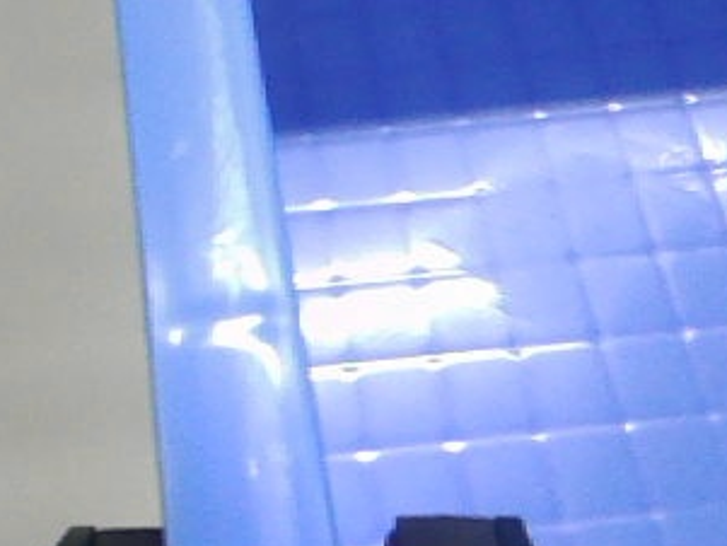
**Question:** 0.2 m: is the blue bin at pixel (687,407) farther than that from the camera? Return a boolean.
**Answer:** true

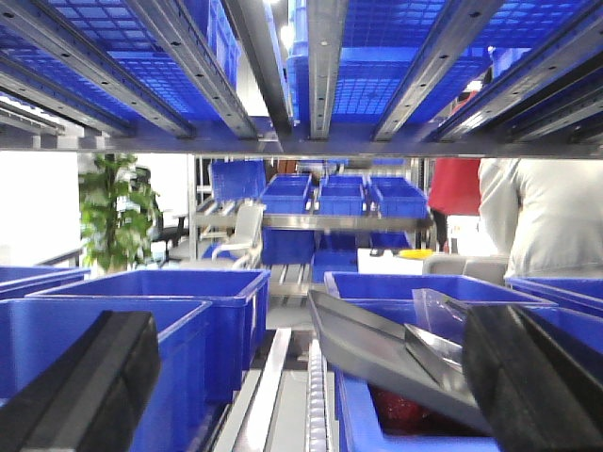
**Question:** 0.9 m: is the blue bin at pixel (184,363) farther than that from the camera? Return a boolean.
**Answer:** false

